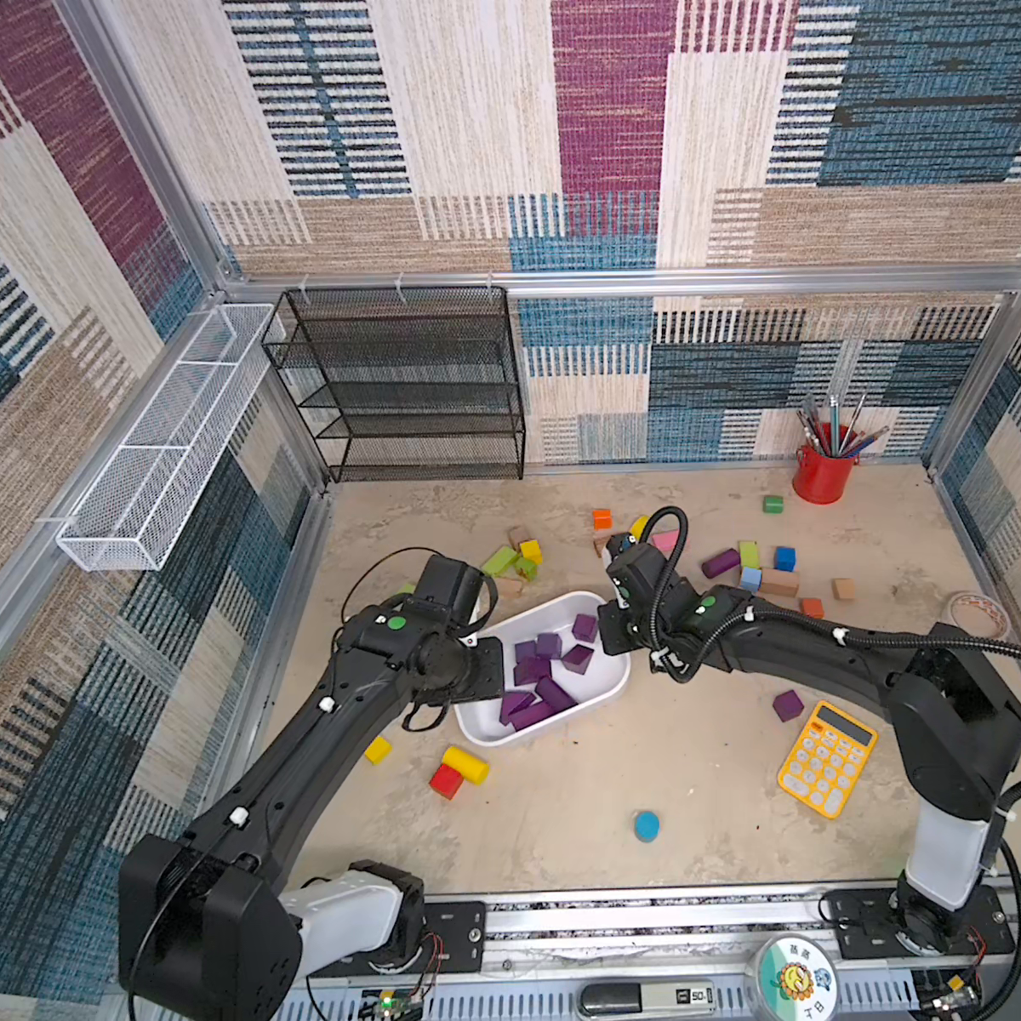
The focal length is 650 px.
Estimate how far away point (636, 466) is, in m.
1.274
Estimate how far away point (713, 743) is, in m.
0.892
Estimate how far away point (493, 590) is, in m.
0.682
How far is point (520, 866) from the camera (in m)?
0.804
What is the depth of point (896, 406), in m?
1.183
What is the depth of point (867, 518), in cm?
115.2
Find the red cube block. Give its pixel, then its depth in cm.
(447, 781), 85.9 cm
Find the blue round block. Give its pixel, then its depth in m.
(647, 825), 0.813 m
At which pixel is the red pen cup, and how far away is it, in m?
(821, 480), 1.168 m
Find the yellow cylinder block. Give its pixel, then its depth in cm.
(477, 771), 85.5 cm
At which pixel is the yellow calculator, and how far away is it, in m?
(824, 767), 0.862 m
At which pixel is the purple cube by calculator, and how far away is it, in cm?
(788, 709), 90.7 cm
